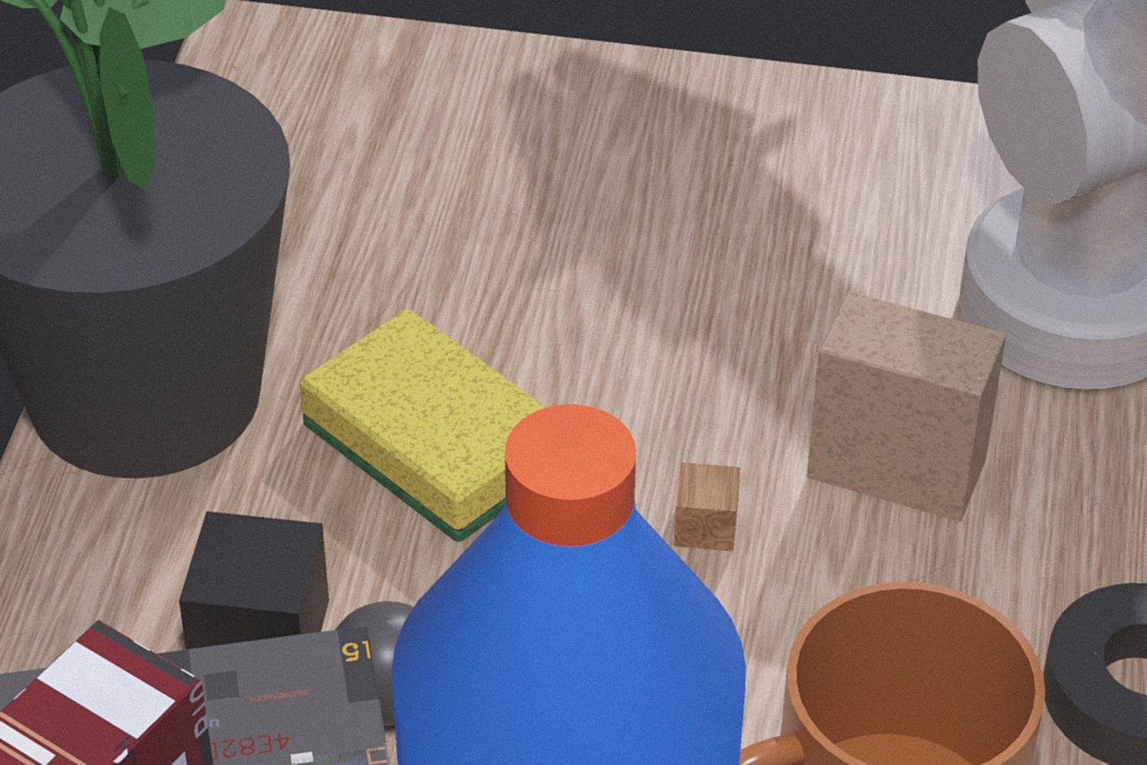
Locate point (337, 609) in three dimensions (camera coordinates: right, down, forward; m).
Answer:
(-0.085, 0.082, 1.010)

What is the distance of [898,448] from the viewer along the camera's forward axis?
1027mm

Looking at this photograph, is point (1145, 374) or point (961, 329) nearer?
point (961, 329)

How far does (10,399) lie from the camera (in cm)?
239.2

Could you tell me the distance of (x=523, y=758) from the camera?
0.661 metres

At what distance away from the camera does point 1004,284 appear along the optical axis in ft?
3.548

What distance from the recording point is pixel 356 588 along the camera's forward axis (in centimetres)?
101.8

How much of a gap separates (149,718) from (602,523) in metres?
0.180

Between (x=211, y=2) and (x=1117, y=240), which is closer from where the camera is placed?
(x=211, y=2)

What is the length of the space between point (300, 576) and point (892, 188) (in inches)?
13.43

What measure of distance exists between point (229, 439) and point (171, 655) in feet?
0.613

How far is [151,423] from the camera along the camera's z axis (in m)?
1.027

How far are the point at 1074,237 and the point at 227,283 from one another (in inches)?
12.58

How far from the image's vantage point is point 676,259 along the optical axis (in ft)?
3.747

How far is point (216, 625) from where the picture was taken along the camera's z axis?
96.5 cm

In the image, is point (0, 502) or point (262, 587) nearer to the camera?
point (262, 587)

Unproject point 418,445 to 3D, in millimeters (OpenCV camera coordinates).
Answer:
(-57, 23, 1033)
